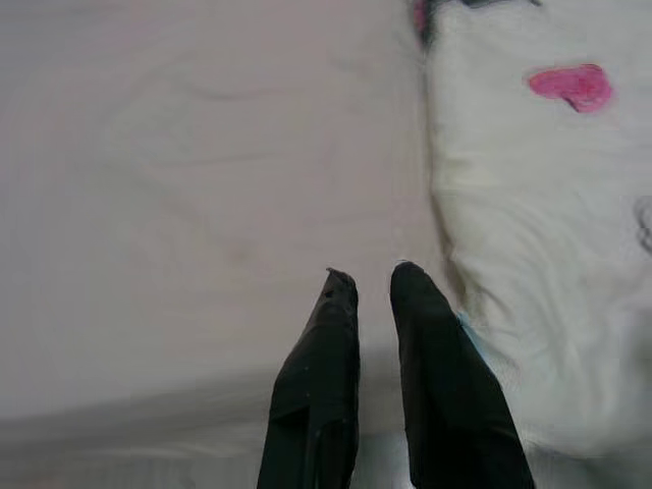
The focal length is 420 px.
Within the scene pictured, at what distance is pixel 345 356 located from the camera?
0.071 metres

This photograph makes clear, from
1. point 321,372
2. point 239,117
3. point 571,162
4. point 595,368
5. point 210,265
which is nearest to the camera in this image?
point 321,372

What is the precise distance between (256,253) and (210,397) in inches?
5.46

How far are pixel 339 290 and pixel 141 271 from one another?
380mm

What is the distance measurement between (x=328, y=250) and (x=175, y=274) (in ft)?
0.507

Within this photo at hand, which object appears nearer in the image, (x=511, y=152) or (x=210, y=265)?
(x=511, y=152)

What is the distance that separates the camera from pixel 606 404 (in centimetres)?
26.0

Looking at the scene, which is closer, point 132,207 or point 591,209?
point 591,209

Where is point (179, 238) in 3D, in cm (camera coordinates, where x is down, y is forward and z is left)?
(-0.7, 43.3, 15.6)

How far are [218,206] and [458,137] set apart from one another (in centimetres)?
24.9

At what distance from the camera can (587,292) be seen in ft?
0.924

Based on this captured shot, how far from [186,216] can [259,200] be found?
0.263ft

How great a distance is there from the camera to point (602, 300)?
280 millimetres

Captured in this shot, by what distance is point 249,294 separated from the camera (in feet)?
1.283

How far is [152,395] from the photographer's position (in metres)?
0.376

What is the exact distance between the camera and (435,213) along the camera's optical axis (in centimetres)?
38.6

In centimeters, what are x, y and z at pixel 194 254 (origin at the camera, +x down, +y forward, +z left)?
(0.9, 42.2, 13.7)

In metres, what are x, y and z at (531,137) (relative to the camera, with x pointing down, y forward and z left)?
(-0.091, 0.350, -0.168)

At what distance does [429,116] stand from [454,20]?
0.104 meters

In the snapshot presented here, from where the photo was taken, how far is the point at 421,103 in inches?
17.80

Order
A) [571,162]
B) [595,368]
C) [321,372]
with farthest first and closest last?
[571,162], [595,368], [321,372]

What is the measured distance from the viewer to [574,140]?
33.9cm

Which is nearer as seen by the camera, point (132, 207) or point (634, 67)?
point (634, 67)
